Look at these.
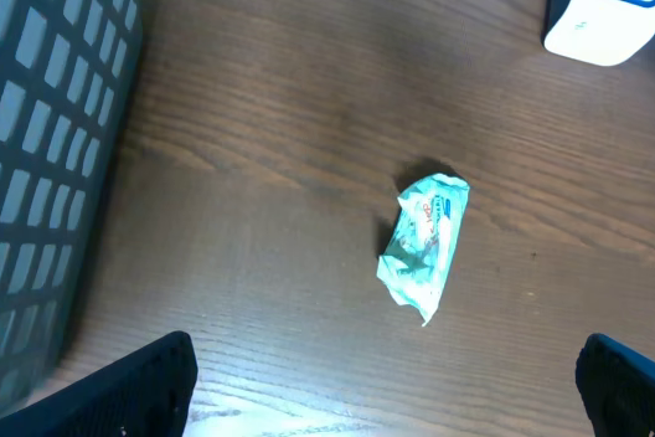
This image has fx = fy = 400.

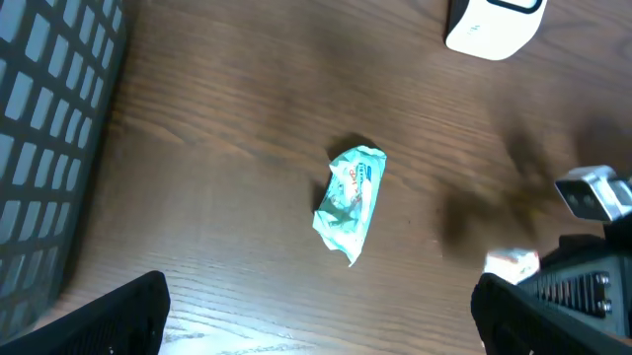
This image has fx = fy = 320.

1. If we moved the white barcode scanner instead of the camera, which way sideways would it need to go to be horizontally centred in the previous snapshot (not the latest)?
left
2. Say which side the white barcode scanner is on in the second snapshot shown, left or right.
right
